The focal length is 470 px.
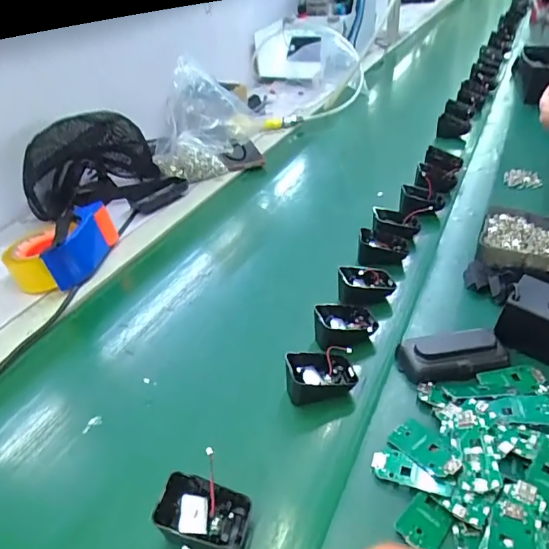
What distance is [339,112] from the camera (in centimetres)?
122.5

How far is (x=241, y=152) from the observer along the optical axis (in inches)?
43.35

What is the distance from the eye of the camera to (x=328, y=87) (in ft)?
4.433

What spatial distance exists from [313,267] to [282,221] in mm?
231

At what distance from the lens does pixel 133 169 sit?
92.8 centimetres

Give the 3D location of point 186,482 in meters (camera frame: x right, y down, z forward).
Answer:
(-0.070, 0.165, 0.370)

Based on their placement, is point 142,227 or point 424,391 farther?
point 142,227

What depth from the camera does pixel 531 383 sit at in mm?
463

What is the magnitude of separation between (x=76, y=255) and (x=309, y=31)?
112.2cm

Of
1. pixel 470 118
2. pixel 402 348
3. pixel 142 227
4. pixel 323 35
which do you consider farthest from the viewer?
pixel 323 35

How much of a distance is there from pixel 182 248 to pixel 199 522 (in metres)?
0.579

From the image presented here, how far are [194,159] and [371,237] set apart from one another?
1.331 ft

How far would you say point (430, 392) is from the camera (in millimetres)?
442

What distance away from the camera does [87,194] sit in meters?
0.874

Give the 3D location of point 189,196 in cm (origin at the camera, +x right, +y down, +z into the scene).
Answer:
(-15.6, -14.4, 85.8)

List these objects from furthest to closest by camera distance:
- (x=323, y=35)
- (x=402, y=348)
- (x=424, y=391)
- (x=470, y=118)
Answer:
(x=323, y=35)
(x=470, y=118)
(x=402, y=348)
(x=424, y=391)

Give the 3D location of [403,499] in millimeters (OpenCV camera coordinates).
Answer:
(102, 178, 367)

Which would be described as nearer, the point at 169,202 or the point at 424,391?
the point at 424,391

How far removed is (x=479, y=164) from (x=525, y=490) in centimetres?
70.7

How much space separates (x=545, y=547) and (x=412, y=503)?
0.092 m

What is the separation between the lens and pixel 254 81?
1440 mm

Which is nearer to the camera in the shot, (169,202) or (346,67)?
(169,202)

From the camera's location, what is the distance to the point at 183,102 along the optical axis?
86.3 centimetres
